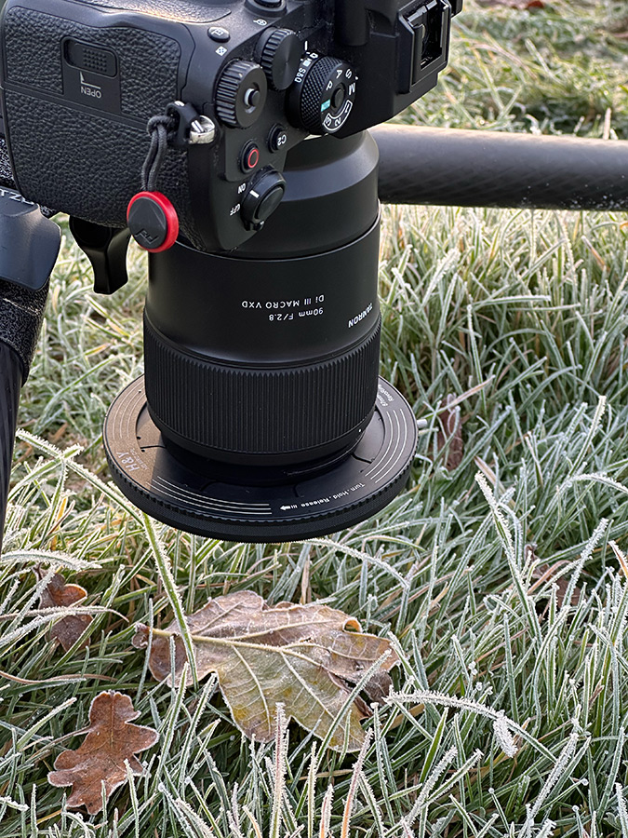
the lens barrel seen at (x=269, y=371) range from camera: 21.8 in
the mode dial seen at (x=322, y=94) distance from lens: 19.6 in
true distance the lens filter holder seen at (x=260, y=503) to the lens barrel seen at (x=269, y=371): 1.9 in
distance the red accent ring seen at (x=167, y=212) to the mode dial seen at (x=322, y=94): 2.3 in
